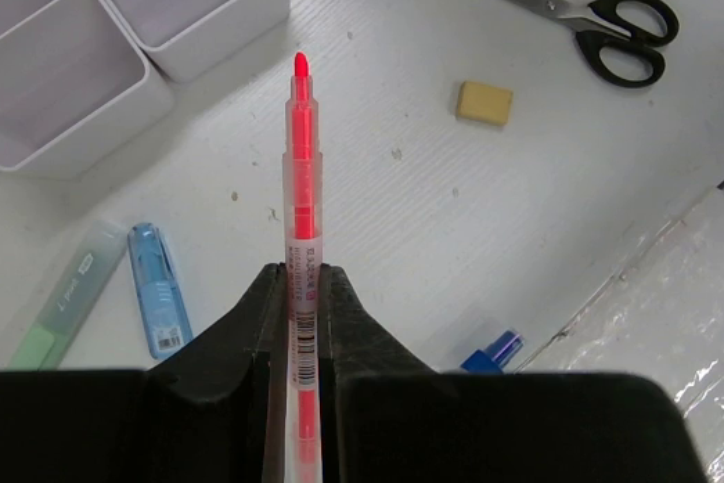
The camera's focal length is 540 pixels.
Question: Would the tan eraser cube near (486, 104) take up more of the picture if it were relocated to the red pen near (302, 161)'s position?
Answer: yes

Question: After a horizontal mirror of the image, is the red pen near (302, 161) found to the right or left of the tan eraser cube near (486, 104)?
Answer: right

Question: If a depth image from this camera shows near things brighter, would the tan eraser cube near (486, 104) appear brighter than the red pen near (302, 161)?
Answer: no

